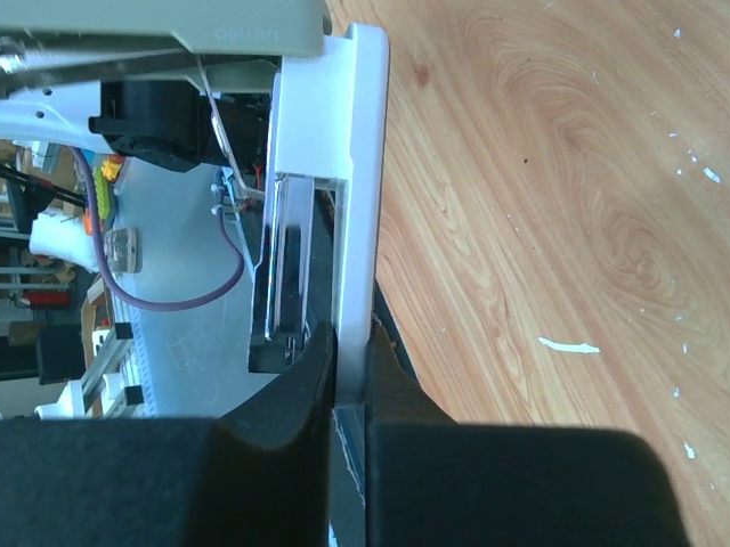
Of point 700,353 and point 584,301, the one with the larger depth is point 584,301.
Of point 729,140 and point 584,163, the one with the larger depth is point 584,163.
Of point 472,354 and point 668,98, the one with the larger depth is point 472,354.
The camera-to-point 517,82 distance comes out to 28.9 cm.
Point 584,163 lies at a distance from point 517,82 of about 6.9 cm.
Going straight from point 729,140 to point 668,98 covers 3.4 cm.
